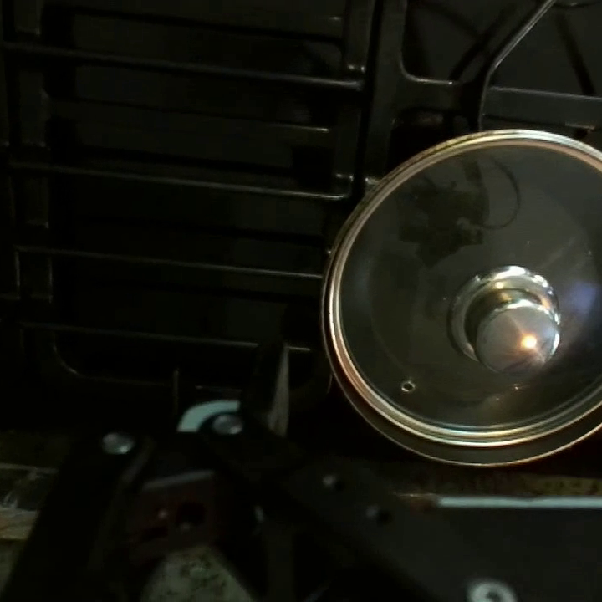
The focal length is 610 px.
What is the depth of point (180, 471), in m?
0.111
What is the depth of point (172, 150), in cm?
39.2
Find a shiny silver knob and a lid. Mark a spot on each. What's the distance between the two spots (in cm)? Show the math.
Shiny silver knob: at (506, 314), depth ~ 31.4 cm
Lid: at (498, 283), depth ~ 33.0 cm
Offset across the image ~ 1.7 cm
Depth offset = 33.0 - 31.4 = 1.6 cm
Straight-line distance = sqrt(offset across the image**2 + depth offset**2) = sqrt(1.7**2 + 1.6**2) = 2.3 cm
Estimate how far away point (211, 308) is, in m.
0.441
